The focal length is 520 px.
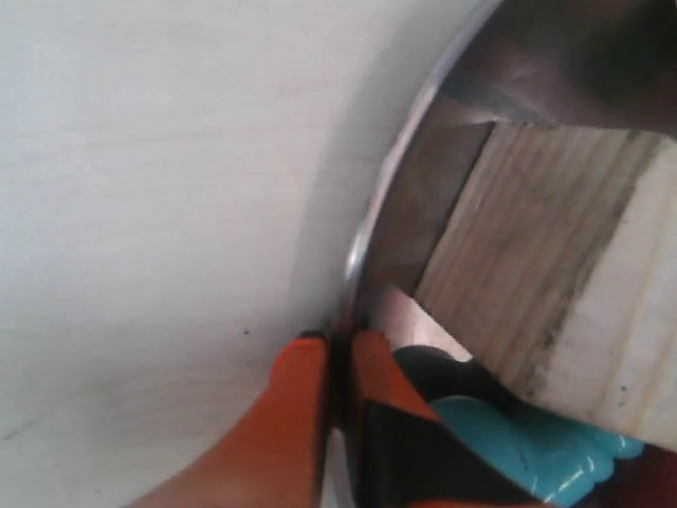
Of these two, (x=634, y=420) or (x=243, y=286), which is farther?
(x=243, y=286)

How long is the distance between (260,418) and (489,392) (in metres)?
0.08

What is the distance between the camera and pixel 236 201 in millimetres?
128

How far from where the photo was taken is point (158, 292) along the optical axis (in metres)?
0.13

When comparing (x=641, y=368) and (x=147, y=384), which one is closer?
(x=641, y=368)

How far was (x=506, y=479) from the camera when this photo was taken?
65 mm

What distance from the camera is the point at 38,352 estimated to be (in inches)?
4.74

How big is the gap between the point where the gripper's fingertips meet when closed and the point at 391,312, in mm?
21

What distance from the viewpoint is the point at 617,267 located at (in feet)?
0.29

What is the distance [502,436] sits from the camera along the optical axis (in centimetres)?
12.2

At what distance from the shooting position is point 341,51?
12.9cm

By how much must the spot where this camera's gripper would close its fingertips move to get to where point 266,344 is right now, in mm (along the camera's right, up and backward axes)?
(-20, 2, -18)

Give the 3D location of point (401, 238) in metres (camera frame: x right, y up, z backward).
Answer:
(0.016, -0.002, -0.131)

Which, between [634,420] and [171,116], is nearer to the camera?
[634,420]

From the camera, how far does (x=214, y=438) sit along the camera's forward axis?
13.8 cm

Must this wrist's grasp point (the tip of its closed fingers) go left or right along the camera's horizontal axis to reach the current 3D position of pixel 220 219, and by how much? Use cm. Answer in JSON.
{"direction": "left", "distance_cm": 3.0}

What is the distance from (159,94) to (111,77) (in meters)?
0.01

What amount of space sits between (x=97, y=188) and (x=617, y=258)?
0.10 meters

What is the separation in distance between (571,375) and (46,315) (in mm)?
110

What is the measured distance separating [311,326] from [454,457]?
7.4cm

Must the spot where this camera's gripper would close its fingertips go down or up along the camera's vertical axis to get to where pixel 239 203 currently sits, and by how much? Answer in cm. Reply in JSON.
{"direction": "up", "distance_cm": 3.8}

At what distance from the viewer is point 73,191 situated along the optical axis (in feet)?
0.38

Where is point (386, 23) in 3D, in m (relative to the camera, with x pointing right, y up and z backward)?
(0.012, 0.052, -0.131)

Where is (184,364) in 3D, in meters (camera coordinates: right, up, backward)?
(-0.038, -0.034, -0.132)

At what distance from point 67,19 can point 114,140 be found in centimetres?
2.6
